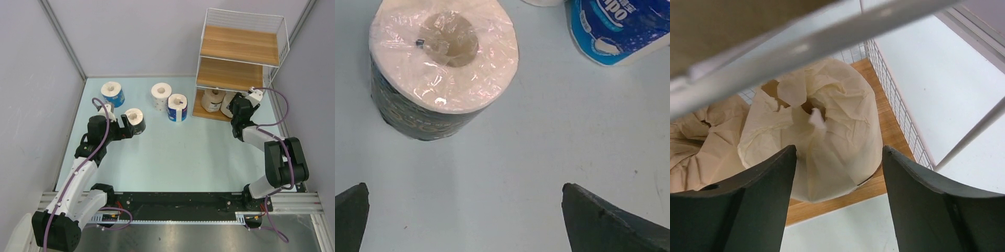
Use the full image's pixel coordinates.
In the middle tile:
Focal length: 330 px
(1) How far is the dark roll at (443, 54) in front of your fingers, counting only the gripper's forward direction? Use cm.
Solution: About 10.4 cm along the axis.
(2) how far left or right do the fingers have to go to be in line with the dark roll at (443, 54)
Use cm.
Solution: Should be 1.3 cm left.
